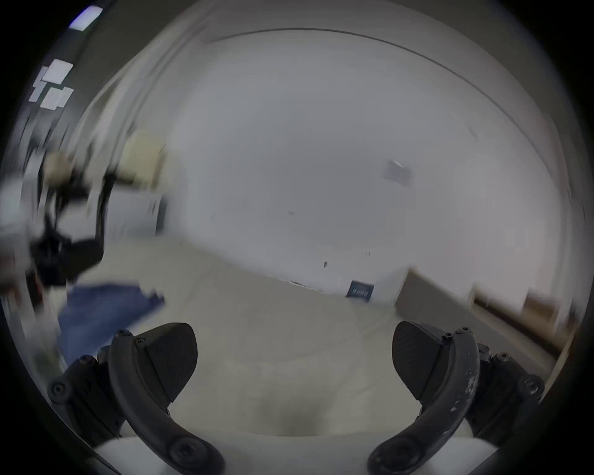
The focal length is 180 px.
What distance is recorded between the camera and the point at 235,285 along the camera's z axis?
0.899 m

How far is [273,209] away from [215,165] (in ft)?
2.184

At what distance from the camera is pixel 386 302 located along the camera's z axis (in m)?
1.141

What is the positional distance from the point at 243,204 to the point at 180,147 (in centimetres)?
100.8

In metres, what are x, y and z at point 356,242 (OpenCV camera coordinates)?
(0.412, 0.030, 1.183)

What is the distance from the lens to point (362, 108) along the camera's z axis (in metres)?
1.062

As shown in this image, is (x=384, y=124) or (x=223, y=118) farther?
(x=223, y=118)

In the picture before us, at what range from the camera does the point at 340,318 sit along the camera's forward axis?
0.812 m

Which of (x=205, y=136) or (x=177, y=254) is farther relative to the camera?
(x=205, y=136)

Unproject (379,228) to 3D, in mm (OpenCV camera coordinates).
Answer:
(577, -64, 1146)

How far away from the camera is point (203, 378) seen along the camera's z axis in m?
0.323

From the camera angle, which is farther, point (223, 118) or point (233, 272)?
point (223, 118)

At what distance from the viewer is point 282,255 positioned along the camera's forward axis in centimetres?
127.4

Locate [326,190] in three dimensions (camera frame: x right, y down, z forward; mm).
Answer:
(204, -333, 1184)

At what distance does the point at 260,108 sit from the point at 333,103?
608 mm

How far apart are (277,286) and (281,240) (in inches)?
14.09

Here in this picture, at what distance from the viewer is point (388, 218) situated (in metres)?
1.128

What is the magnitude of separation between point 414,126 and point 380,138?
1.161 ft

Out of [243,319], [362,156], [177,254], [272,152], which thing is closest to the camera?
[243,319]

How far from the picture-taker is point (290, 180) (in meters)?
1.219

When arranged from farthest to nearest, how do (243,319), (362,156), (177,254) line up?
1. (362,156)
2. (177,254)
3. (243,319)

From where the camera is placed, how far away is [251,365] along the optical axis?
42.5cm

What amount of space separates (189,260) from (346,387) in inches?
42.37
